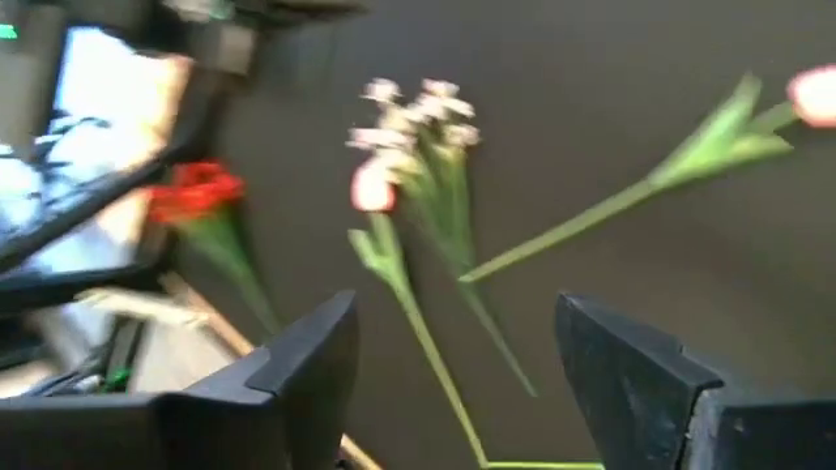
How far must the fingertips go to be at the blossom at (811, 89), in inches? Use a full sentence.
The blossom at (811, 89) is located 14.0 inches from the end effector's fingertips.

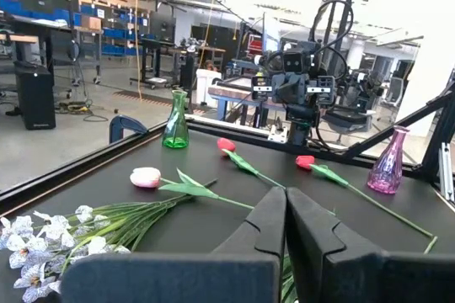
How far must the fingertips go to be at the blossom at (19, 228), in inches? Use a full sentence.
The blossom at (19, 228) is located 12.3 inches from the end effector's fingertips.

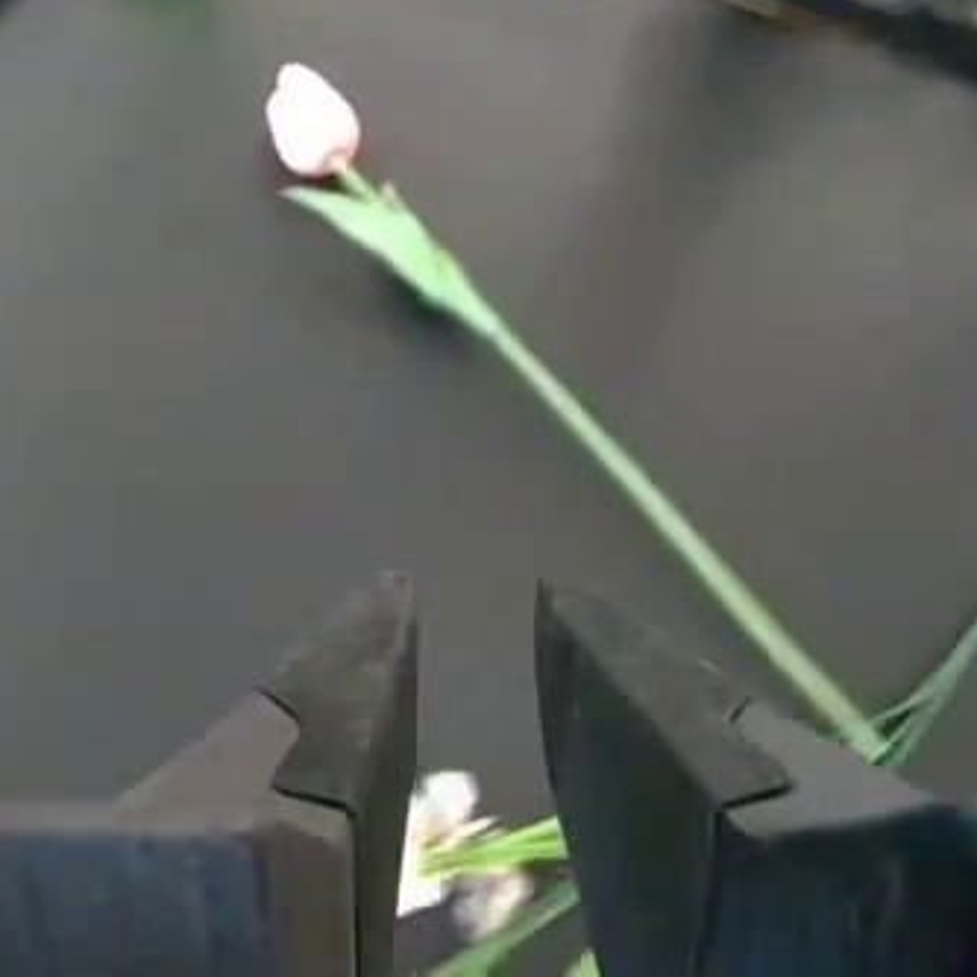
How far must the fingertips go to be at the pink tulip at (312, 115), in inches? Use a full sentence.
The pink tulip at (312, 115) is located 12.8 inches from the end effector's fingertips.

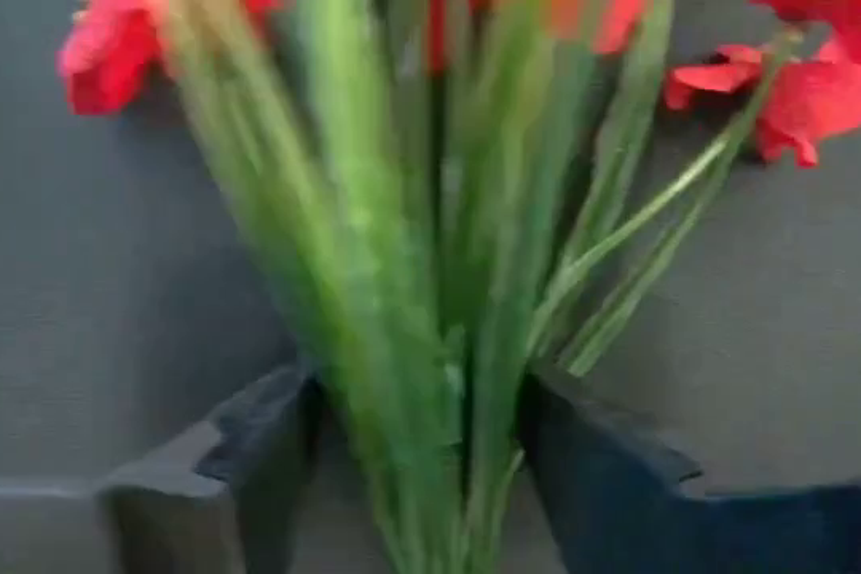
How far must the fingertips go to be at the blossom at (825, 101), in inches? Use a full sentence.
The blossom at (825, 101) is located 3.5 inches from the end effector's fingertips.

